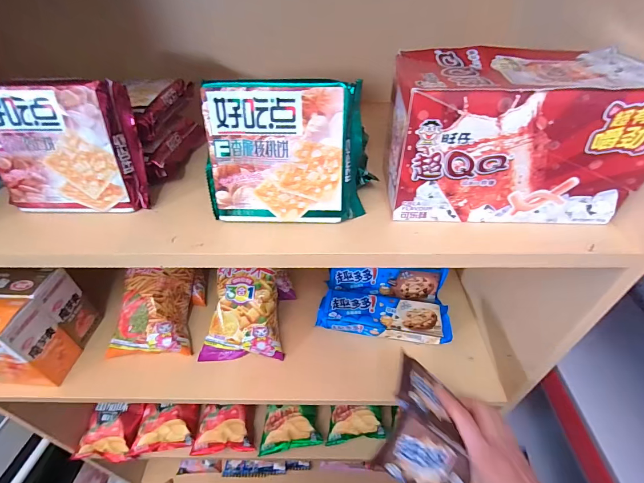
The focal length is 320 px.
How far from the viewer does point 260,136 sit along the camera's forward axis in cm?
27.9

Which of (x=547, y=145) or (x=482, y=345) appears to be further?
(x=482, y=345)

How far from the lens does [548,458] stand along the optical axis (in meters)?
0.694

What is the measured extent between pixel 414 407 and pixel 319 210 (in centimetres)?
24.6

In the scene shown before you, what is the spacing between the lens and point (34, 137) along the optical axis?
29.4cm

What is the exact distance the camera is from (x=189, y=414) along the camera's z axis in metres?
0.731

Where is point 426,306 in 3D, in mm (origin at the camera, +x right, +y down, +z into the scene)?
(188, 117, 573)

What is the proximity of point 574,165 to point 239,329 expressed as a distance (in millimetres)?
477

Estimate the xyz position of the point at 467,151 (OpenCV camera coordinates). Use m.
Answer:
(0.119, -0.074, 0.261)

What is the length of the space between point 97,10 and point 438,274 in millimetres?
1194

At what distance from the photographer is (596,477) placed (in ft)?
1.687

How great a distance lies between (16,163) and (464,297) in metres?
0.683

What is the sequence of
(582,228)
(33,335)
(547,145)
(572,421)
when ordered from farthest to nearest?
1. (572,421)
2. (33,335)
3. (582,228)
4. (547,145)

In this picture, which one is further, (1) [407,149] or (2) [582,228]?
(2) [582,228]

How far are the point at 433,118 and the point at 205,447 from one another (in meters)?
0.775

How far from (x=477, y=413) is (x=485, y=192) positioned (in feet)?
0.895

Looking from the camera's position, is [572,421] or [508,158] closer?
[508,158]

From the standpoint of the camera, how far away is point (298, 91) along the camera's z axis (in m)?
0.264

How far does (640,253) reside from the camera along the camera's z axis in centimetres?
27.6

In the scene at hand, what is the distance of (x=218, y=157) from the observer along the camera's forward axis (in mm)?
289

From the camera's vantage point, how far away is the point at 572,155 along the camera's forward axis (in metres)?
0.259

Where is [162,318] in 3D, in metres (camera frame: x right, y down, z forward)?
(-0.265, 0.128, 0.533)

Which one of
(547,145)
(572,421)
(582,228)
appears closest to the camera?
(547,145)
